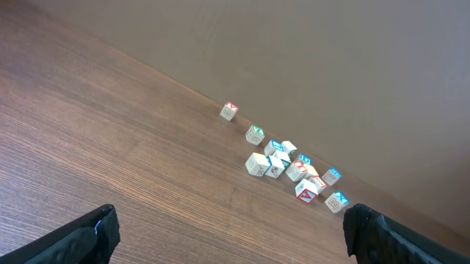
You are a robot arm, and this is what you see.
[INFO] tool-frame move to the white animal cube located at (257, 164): Right by 4 cm / down by 17 cm / forward by 30 cm
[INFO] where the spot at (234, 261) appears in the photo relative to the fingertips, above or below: Below
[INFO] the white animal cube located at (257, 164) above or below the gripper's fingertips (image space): Above
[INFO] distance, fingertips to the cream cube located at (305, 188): 39 cm
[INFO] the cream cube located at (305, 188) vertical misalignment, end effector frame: Down by 22 cm
